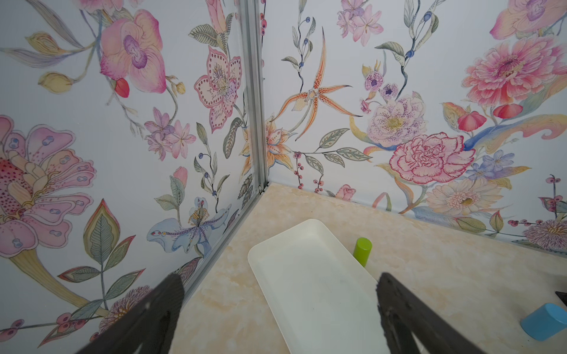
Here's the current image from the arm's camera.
shift to point the gripper at the white tray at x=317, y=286:
2.9 inches right; 10.9 inches down
the small green cylinder from gripper fingertips:
13.9 inches
the white tray depth along approach from the fingertips:
7.5 inches
